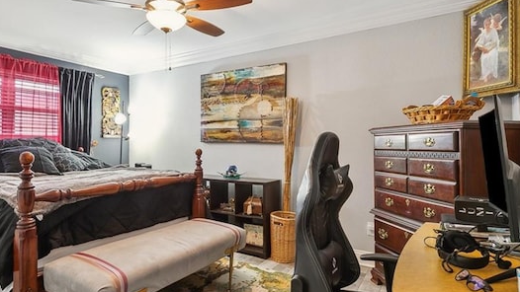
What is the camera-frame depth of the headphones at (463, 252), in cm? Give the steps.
Edge pixels: (435, 244), (490, 255)
Real span across the line of sight ≈ 22.6 cm
Span in the image = sqrt((490 - 435)^2 + (255 - 244)^2) = 56 px
Focal length ≈ 300 px
Depth = focal length * real span / span in the image = 300 * 22.6 / 56 = 121.1 cm
